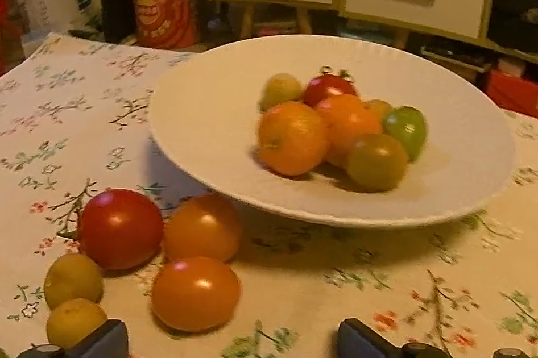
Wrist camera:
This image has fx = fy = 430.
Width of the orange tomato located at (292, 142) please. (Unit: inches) Around 1.3 inches.
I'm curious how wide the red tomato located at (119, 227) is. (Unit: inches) Around 1.5 inches.
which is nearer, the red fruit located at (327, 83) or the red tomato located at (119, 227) The red tomato.
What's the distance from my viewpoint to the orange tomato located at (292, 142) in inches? Around 7.7 inches.
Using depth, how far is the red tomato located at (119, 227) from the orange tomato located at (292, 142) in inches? Around 3.5 inches.
